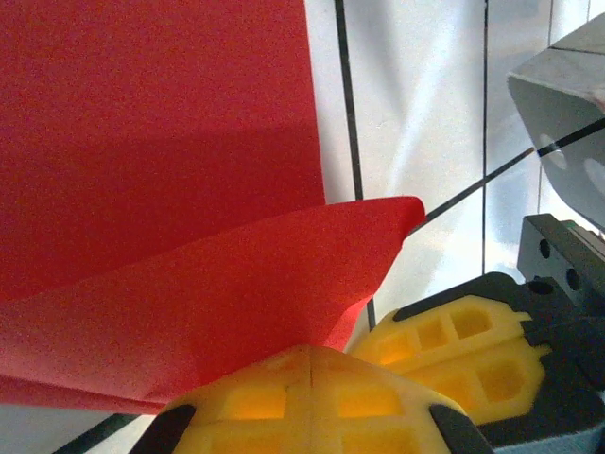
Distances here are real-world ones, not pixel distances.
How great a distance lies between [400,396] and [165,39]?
78 mm

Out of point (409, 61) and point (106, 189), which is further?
point (409, 61)

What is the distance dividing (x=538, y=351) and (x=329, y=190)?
0.07 meters

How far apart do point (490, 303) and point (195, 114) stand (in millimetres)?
96

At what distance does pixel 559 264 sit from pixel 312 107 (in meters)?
0.09

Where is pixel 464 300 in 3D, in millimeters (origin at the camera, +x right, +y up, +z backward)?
(50, -22, -114)

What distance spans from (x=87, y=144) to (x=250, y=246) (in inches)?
1.46

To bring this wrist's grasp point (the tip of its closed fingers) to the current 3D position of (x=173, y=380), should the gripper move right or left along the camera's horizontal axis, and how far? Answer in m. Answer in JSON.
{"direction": "left", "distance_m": 0.027}

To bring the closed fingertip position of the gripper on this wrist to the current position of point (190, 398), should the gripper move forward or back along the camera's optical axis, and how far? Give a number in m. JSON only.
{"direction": "back", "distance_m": 0.027}

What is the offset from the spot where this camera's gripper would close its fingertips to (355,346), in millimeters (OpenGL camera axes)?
(17, -5, -30)

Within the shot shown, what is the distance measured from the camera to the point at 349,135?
109 millimetres

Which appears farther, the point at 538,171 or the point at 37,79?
the point at 538,171

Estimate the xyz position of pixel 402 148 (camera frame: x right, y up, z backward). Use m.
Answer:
(0.035, 0.028, -0.129)

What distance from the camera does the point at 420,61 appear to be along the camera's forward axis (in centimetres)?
13.0

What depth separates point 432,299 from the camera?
0.400 feet

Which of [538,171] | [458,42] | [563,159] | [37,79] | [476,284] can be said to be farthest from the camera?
[538,171]

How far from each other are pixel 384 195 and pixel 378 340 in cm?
4.8

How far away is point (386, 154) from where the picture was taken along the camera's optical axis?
12.3 cm

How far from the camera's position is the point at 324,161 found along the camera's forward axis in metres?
0.10

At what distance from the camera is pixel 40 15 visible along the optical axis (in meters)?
0.06

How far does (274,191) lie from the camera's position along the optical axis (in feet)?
0.30

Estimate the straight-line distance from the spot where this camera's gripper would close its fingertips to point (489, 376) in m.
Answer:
0.05

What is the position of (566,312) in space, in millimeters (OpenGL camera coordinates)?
(71, -22, -99)

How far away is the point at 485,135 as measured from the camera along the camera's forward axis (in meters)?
0.18

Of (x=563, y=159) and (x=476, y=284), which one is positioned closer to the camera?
(x=563, y=159)

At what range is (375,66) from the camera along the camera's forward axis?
113 millimetres

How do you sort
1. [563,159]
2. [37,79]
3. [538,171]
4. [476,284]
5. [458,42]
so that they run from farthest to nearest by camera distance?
[538,171] → [458,42] → [476,284] → [563,159] → [37,79]
